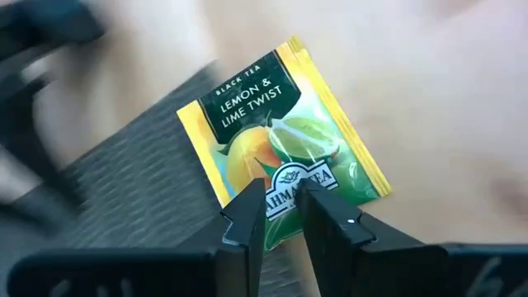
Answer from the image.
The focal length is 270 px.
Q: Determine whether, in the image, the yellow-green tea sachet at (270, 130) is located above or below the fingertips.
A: above
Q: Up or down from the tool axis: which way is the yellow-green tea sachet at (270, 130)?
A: up
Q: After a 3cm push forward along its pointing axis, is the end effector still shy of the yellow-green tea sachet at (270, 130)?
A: no
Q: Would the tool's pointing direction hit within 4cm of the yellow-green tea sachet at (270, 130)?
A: yes
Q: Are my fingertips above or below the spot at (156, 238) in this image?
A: above
